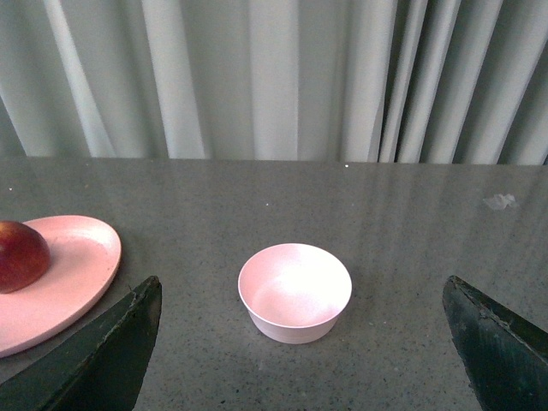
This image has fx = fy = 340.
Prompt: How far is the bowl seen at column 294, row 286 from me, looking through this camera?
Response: About 16.7 inches.

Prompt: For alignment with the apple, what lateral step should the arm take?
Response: About 12.1 inches left, I think.

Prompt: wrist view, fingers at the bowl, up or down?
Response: Down from the camera's view.

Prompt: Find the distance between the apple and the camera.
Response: The apple sits about 15.9 inches away.

